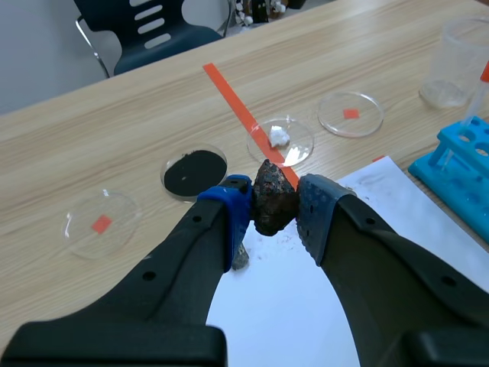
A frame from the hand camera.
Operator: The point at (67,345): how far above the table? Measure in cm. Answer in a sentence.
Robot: It's 25.8 cm up.
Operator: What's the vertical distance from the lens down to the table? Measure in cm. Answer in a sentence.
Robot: It's 30.9 cm up.
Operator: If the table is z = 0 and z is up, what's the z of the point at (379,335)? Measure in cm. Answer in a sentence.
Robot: Its height is 21.0 cm.
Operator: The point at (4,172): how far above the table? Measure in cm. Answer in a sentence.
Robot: It's 0.0 cm up.
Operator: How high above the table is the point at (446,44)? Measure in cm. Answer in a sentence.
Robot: Its height is 7.7 cm.
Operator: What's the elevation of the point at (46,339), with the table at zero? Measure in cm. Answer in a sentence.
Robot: It's 25.7 cm up.
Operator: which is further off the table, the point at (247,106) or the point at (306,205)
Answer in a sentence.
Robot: The point at (306,205) is higher.
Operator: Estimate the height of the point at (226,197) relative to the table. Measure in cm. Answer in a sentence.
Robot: It's 21.5 cm up.
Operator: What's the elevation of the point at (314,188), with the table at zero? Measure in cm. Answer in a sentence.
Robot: Its height is 20.9 cm.
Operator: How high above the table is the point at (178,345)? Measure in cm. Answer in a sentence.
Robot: It's 25.7 cm up.
